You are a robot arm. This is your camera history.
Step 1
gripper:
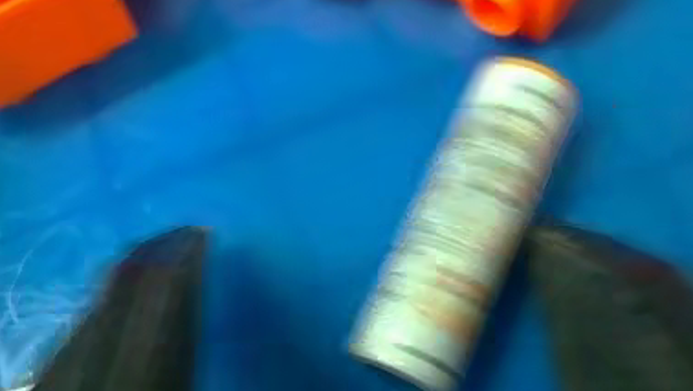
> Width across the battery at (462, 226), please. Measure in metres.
0.015
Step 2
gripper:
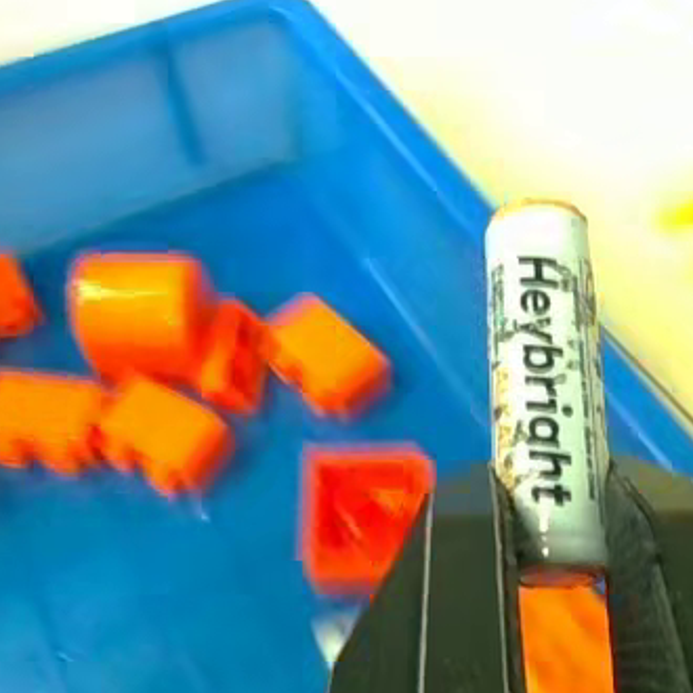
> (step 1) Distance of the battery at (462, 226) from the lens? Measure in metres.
0.096
